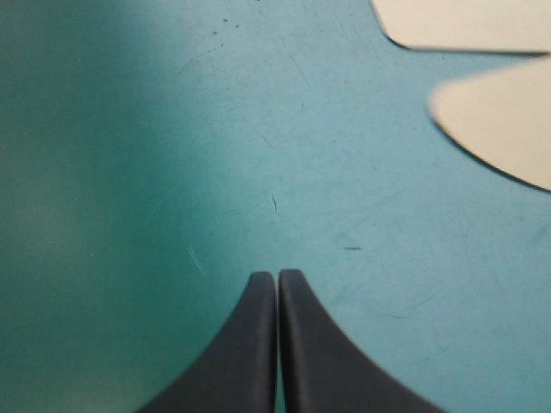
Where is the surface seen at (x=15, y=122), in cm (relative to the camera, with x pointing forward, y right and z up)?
(29.2, -17.0, 5.5)

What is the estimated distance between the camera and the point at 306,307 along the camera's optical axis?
9.5 cm

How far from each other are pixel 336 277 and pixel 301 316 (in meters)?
0.156

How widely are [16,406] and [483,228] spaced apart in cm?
26.0

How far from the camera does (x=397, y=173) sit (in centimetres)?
26.7

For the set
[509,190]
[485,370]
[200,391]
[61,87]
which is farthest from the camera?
[61,87]

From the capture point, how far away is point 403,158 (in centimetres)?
27.0

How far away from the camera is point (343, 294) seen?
241 millimetres

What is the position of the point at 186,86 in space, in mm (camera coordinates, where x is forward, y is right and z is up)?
(296, -59, 81)

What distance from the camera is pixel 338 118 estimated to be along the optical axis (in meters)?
0.282

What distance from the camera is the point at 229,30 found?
31.2cm

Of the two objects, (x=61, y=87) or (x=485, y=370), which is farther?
(x=61, y=87)

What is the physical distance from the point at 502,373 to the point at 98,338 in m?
0.203

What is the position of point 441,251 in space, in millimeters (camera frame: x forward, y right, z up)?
(248, 91, -25)

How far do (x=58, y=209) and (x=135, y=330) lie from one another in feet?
0.292

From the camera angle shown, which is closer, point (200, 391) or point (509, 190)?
point (200, 391)

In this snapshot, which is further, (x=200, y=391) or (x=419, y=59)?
(x=419, y=59)

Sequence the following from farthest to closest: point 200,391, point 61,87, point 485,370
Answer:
point 61,87 > point 485,370 > point 200,391

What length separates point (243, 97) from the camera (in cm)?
29.1

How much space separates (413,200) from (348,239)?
45 mm

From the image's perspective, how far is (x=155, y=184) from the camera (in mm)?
270

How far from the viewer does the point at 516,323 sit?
0.233 m
